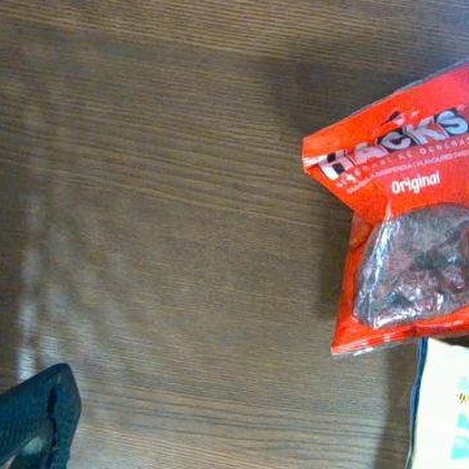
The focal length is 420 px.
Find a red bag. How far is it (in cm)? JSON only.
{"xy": [396, 158], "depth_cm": 22.2}
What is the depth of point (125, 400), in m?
0.308
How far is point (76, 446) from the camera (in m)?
0.315
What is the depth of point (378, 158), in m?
0.221
